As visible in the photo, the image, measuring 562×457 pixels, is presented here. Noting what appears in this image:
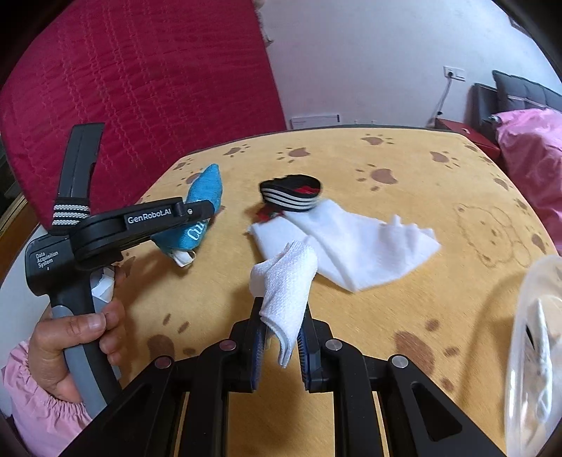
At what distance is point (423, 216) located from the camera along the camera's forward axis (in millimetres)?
202

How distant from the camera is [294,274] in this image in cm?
10.0

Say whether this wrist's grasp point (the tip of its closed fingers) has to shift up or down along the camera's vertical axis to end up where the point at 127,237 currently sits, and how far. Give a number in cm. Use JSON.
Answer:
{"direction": "up", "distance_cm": 4.3}

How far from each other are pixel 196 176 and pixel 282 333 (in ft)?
1.362

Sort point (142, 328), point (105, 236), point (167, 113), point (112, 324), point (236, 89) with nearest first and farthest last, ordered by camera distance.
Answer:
point (105, 236), point (112, 324), point (142, 328), point (167, 113), point (236, 89)

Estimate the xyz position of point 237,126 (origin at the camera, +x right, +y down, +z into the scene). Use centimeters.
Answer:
(-24.4, -67.7, 105.0)

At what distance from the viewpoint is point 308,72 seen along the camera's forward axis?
48.42 inches

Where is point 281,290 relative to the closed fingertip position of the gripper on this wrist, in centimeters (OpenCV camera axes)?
(-0.1, -1.8, -3.6)

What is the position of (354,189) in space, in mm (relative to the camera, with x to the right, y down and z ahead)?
(92, -75, 258)

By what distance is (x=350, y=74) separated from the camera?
3.750 feet

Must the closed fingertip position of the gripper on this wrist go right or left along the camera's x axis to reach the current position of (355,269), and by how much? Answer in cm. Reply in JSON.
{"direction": "right", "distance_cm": 5.6}

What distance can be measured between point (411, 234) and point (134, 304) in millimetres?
304

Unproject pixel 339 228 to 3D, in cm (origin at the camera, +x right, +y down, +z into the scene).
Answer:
(5.3, -1.8, 19.6)

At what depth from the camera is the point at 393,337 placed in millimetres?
133

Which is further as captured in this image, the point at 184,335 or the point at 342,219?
the point at 342,219

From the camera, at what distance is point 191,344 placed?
16.5 cm

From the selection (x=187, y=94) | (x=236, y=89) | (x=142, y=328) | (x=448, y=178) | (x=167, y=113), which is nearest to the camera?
(x=142, y=328)

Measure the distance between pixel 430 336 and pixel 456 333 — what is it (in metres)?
0.025

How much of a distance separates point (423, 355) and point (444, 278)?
73mm

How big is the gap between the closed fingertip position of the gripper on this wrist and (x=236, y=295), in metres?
0.075

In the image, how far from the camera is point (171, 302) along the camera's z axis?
202 mm

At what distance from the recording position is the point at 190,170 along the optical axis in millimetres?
452

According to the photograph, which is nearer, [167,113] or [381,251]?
[381,251]

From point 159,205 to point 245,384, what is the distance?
121 millimetres

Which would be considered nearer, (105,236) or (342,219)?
(105,236)

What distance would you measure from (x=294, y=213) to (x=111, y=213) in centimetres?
16.5

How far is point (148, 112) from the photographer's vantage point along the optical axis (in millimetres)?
563
